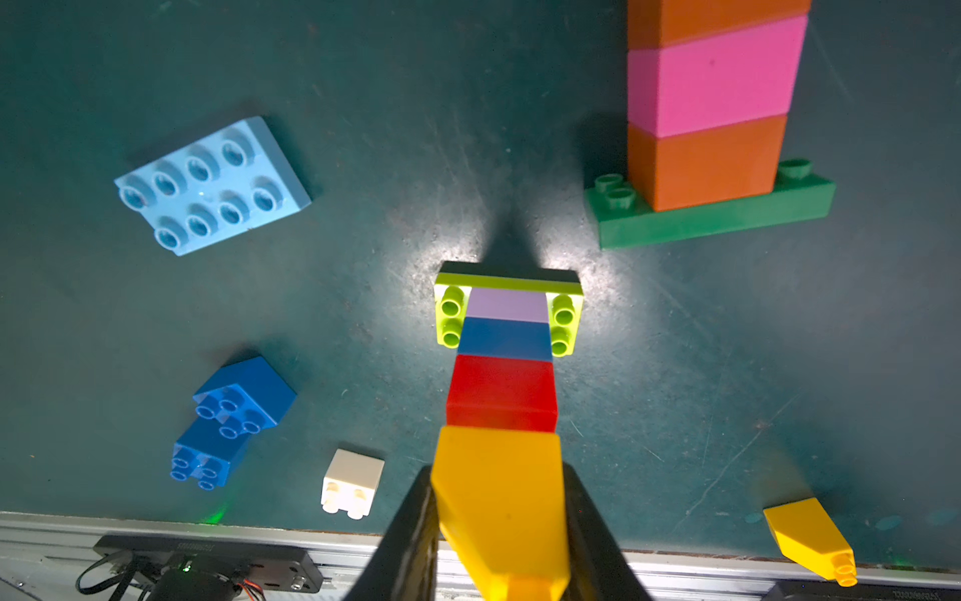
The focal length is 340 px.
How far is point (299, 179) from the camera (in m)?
0.13
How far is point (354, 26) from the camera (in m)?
0.11
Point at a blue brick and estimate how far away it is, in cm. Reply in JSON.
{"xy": [225, 184], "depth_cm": 12.6}
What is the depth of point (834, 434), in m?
0.18
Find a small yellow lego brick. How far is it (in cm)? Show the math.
Position in the image: (812, 543)
Edges: (791, 559), (837, 527)
Apparent size = √((837 - 791)² + (559 - 527)²) = 56 px
Actual size ≈ 3.4 cm
Depth = focal length × actual size / apparent size = 340 × 3.4 / 56 = 20.6 cm
